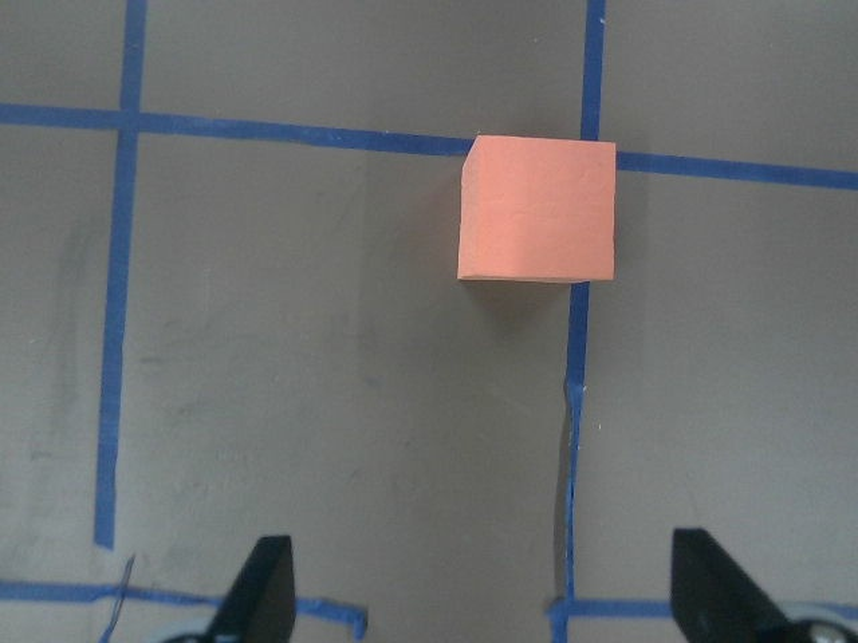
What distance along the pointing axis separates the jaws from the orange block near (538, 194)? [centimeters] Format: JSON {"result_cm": 11.9}
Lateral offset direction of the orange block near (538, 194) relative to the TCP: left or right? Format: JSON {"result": "right"}
